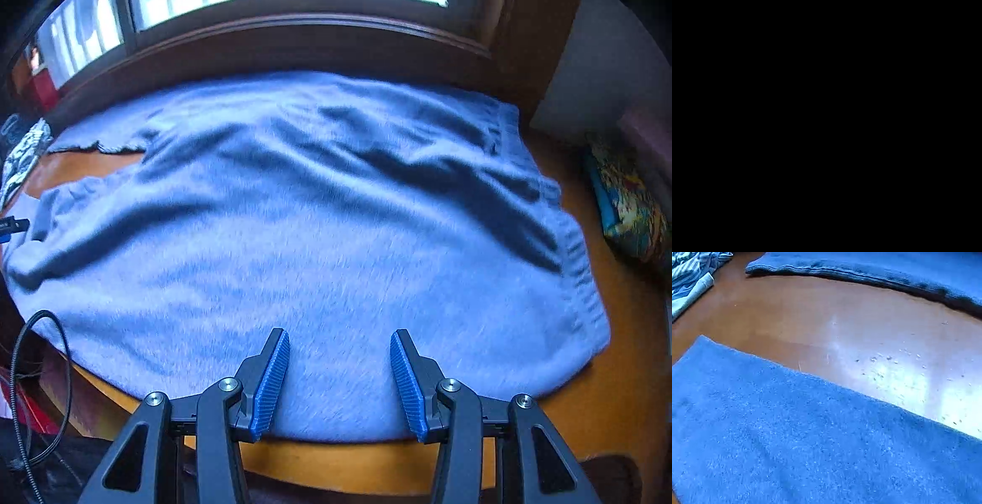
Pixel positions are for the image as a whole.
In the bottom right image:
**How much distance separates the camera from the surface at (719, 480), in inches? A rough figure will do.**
Approximately 5 inches.

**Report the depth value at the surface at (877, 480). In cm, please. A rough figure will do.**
I'd say 11 centimeters.

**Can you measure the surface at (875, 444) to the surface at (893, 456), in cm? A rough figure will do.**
Estimated: 1 centimeter.

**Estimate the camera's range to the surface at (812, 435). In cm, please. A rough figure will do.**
It's about 14 centimeters away.

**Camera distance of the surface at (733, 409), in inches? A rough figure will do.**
Its depth is about 6 inches.

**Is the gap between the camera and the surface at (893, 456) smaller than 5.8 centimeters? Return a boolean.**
False

